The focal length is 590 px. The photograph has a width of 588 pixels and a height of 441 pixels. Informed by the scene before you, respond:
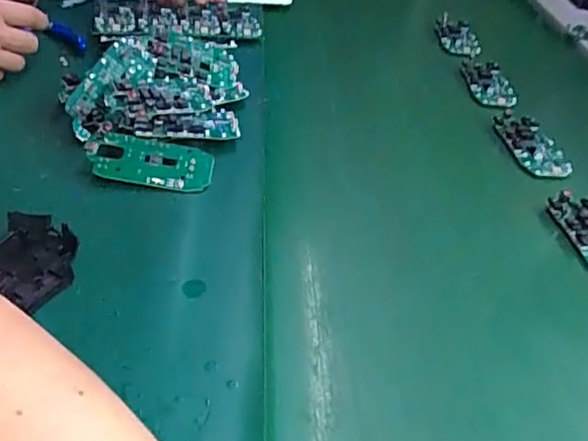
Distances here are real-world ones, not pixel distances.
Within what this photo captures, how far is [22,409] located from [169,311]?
0.18 meters

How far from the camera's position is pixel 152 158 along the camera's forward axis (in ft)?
1.48

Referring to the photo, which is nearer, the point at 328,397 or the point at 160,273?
the point at 328,397

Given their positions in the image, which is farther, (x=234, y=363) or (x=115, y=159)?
(x=115, y=159)

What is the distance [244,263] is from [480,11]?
1075 mm

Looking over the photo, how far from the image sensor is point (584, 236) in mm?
461

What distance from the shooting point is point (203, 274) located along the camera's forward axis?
1.260 ft

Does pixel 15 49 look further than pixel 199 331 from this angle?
Yes

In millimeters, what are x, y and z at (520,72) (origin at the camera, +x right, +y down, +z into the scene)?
(410, -272, 1121)

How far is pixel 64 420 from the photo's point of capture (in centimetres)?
17.8

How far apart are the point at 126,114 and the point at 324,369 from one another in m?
0.27

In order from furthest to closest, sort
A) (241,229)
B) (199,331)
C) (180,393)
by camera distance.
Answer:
(241,229) → (199,331) → (180,393)

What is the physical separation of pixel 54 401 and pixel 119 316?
0.552ft

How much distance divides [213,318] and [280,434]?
8.4 cm

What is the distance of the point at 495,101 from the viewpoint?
0.62m

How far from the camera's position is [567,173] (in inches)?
20.90

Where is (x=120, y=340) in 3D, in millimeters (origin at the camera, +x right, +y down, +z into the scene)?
(-100, 69, 333)

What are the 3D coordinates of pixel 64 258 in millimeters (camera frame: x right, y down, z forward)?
(-150, 25, 376)

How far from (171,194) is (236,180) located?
5.6cm

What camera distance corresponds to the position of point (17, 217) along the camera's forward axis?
1.269 feet

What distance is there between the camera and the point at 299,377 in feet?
1.11

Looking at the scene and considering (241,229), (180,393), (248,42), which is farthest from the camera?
(248,42)

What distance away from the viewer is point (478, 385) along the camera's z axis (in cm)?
36.9
